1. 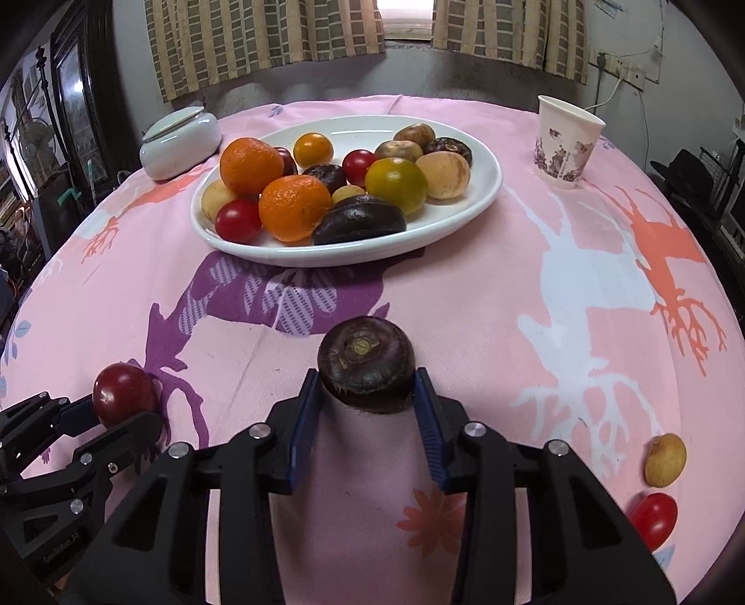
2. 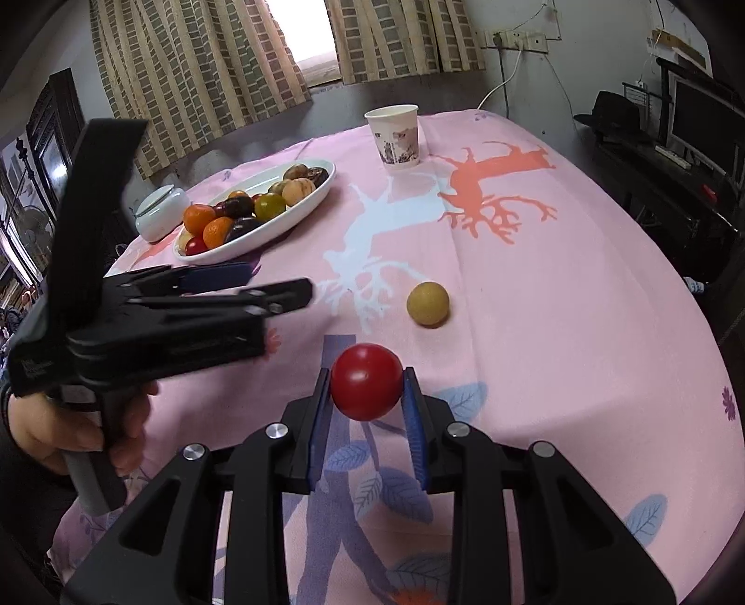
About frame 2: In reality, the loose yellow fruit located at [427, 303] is 1.1in wide.
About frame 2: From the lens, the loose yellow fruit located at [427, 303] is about 6.8in away.
